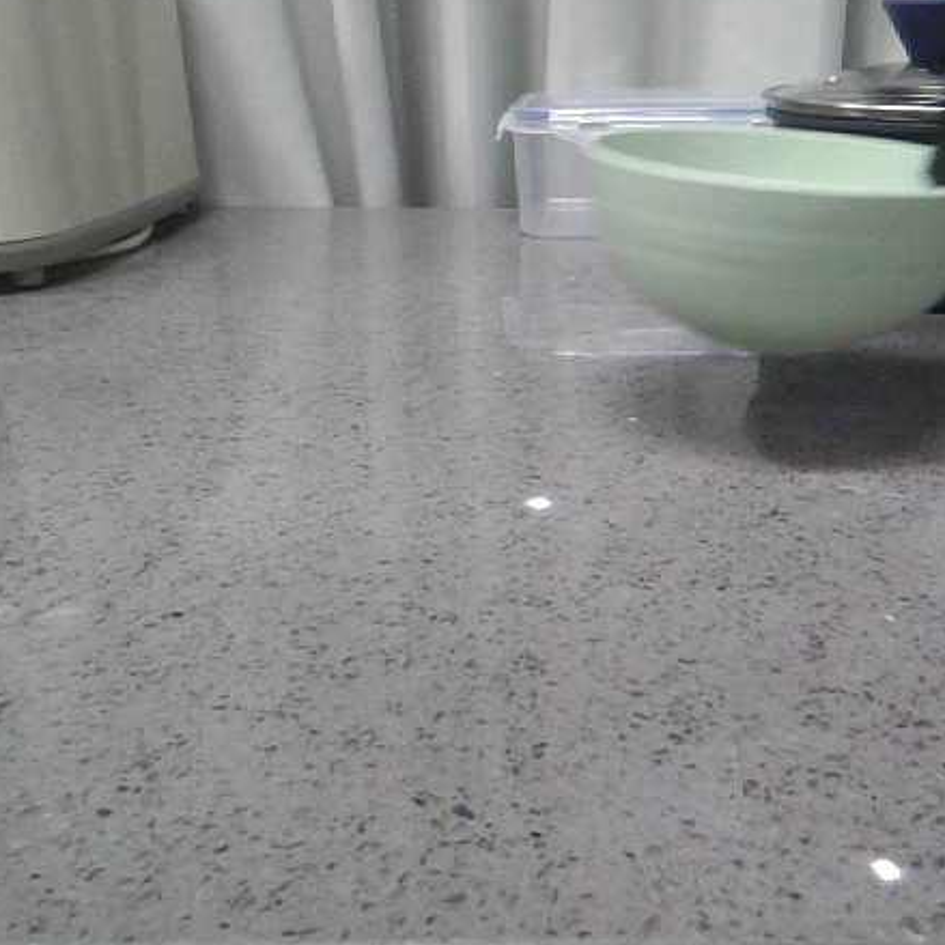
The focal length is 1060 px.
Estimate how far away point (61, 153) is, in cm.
52.3
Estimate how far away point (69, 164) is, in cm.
53.0
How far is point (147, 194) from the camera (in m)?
0.61
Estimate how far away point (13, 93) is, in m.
0.49
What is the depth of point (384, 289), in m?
0.78
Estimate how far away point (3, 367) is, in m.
0.52
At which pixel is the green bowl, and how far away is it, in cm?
(816, 242), 28.4 cm
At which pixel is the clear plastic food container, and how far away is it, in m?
(545, 130), 0.616 m
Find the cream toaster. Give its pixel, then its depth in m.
(59, 128), 0.519 m
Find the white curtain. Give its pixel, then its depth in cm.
(317, 89), 78.8 cm
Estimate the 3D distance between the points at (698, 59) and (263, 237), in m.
0.34
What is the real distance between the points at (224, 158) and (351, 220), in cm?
11.0
